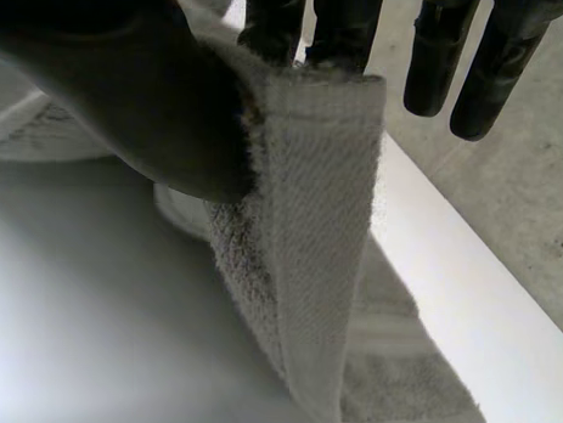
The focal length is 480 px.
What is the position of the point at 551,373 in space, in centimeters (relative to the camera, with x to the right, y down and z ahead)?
(31.8, 19.1, 54.8)

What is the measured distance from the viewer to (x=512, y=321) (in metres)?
0.585

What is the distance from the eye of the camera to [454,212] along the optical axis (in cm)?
72.2

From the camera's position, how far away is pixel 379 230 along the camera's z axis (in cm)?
59.4

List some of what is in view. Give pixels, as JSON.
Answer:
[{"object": "towel", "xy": [320, 243]}]

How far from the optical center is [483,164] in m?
0.707

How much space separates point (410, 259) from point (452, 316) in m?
0.083

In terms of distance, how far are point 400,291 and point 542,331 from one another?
23.3 centimetres

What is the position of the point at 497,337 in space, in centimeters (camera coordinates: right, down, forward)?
(25.5, 14.8, 55.2)

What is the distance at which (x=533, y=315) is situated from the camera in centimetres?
61.5

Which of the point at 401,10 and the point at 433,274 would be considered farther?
the point at 401,10

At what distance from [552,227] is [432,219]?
0.157 metres

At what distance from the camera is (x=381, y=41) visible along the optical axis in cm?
83.7

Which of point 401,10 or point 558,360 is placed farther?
point 401,10

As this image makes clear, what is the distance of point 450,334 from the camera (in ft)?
1.703

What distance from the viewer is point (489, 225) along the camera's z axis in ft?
2.288

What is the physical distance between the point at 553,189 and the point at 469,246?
0.432ft
